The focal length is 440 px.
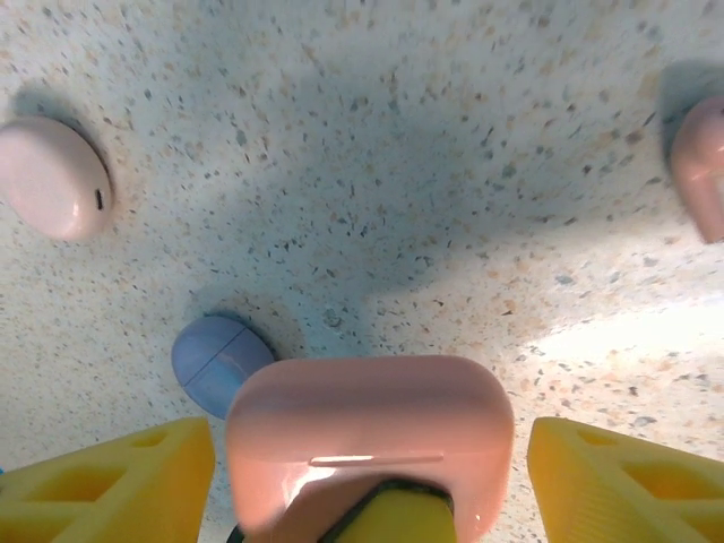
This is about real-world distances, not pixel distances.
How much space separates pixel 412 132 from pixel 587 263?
6.0 centimetres

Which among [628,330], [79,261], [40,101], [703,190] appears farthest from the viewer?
[79,261]

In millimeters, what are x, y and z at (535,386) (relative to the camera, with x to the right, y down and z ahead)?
(57, 36, 145)

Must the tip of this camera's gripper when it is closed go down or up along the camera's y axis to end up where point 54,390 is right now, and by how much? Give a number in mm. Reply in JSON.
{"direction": "down", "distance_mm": 43}

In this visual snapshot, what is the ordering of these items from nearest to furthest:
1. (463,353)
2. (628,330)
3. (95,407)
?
1. (628,330)
2. (463,353)
3. (95,407)

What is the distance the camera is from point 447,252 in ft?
0.446

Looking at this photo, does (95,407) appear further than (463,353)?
Yes

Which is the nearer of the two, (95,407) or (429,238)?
(429,238)

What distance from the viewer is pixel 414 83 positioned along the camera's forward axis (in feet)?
0.383

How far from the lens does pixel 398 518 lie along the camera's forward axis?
0.079 metres

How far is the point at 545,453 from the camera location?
0.282 ft

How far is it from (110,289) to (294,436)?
0.573 ft

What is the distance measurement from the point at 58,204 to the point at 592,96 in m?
0.186

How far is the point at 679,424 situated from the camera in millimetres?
132

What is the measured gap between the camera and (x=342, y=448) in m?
0.082

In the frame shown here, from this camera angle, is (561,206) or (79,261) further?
(79,261)

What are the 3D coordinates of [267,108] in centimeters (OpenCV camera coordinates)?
(-3.0, -5.2, 13.7)

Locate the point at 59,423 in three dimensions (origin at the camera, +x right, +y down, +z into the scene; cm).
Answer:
(-22.1, 10.7, 31.8)

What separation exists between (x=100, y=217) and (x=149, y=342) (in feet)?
0.238

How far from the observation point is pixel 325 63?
0.124 m

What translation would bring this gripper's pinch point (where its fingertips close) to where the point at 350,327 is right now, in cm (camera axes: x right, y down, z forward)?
(-0.6, -1.5, 7.3)

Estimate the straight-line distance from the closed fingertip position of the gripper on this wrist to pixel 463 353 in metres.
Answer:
0.067

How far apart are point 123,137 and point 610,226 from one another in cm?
16.8

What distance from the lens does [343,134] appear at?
13.1 centimetres

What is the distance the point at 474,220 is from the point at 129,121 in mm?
129

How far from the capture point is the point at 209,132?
0.150 m

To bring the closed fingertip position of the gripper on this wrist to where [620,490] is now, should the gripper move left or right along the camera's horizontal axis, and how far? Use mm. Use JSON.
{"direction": "right", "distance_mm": 35}
